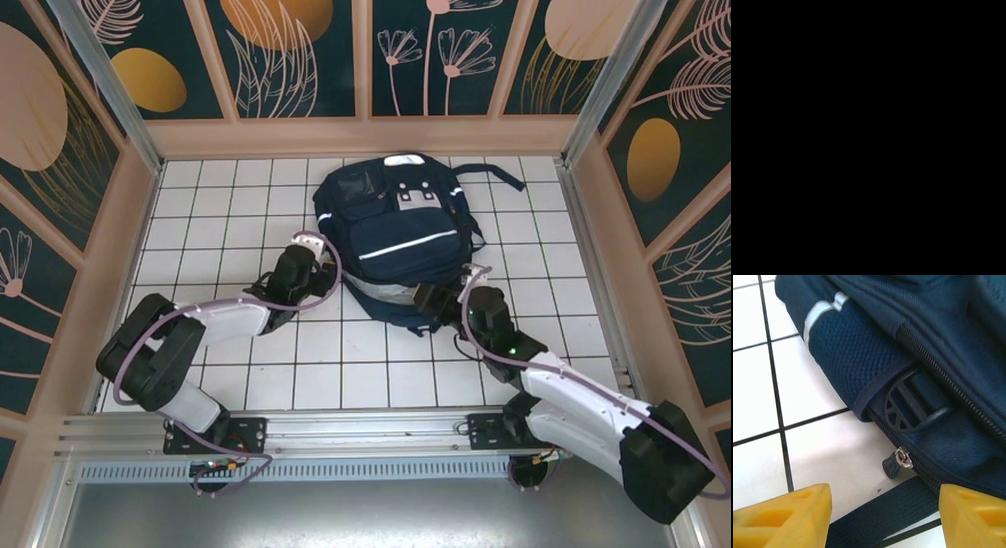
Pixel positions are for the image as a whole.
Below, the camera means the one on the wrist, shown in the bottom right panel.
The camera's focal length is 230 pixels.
Query: Compare the depth of the point at (752, 539) and the backpack @ (974, 354); which is closer to the camera?
Result: point at (752, 539)
Query: Give the depth of the point at (887, 454) relative to the camera. (Unit: meters) No need to be exact.
Result: 0.16
Query: Along the viewing direction, how far away is the point at (934, 358)? (Unit: meters) No need to be exact.
Result: 0.11
